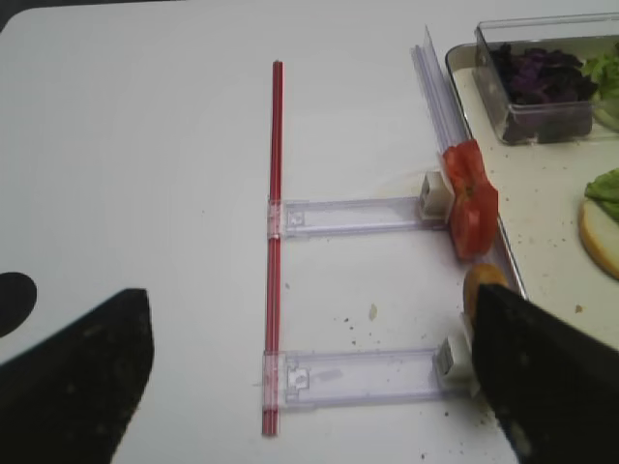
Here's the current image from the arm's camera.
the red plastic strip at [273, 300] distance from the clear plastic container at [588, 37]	428 mm
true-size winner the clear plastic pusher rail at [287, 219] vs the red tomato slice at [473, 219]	the clear plastic pusher rail
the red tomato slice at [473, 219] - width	31 mm
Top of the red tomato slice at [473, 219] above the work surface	67 mm
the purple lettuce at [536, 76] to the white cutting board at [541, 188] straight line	125 mm
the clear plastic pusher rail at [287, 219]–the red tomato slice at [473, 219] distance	158 mm
